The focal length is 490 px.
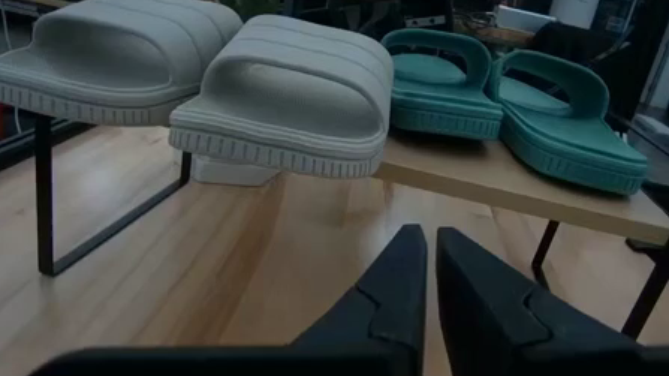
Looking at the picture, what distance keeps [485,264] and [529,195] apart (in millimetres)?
240

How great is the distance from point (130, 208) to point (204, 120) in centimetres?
28.3

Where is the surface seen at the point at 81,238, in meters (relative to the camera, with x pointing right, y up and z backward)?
(-0.213, -0.043, -0.437)

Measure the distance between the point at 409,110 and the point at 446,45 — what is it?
96mm

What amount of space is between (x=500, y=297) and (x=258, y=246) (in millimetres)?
412

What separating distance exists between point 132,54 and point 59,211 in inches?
10.35

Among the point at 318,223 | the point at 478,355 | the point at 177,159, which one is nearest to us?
the point at 478,355

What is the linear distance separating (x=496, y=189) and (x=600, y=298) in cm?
26.8

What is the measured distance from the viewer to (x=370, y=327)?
6.3 cm

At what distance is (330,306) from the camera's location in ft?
1.32

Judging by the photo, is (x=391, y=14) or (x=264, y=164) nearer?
(x=264, y=164)

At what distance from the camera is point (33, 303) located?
35.9 centimetres

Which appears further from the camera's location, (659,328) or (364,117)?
(659,328)

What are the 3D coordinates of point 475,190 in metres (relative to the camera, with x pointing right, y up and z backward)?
(0.091, -0.002, -0.304)

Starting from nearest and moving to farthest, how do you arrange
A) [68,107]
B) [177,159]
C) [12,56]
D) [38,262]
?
[68,107], [12,56], [38,262], [177,159]

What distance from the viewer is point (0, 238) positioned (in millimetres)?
419

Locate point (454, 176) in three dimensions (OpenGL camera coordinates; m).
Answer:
(0.078, 0.008, -0.308)

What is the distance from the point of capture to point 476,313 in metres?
0.07

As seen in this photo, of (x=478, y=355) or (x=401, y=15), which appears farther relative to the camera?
(x=401, y=15)

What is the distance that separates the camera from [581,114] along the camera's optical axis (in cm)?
40.5

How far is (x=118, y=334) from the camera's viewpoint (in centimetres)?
34.2

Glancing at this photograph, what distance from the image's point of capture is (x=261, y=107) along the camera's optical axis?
0.855ft

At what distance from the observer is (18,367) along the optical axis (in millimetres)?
309
